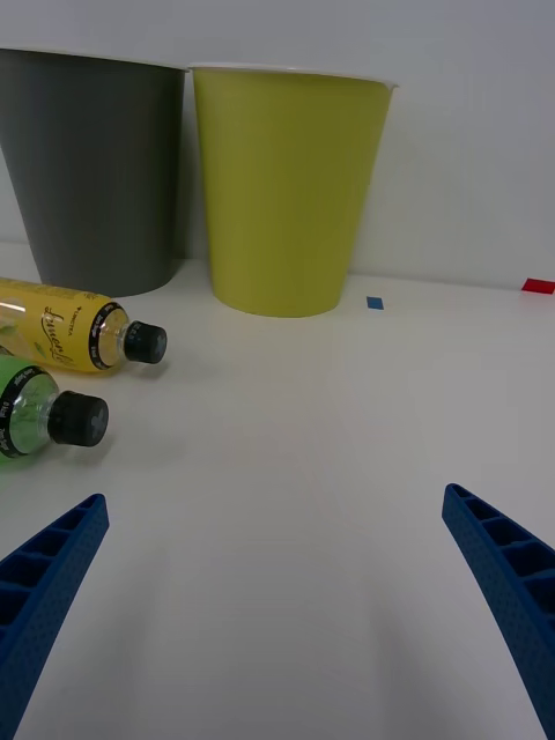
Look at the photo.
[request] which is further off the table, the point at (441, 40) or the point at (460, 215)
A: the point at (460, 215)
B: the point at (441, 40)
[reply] B: the point at (441, 40)
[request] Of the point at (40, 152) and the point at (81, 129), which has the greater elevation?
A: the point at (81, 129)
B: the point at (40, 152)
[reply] A: the point at (81, 129)
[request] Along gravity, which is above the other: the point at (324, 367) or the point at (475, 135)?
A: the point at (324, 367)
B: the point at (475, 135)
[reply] B: the point at (475, 135)
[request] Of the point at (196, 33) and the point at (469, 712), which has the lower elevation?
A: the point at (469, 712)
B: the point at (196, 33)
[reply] A: the point at (469, 712)
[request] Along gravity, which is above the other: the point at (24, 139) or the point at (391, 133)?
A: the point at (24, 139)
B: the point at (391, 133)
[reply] B: the point at (391, 133)
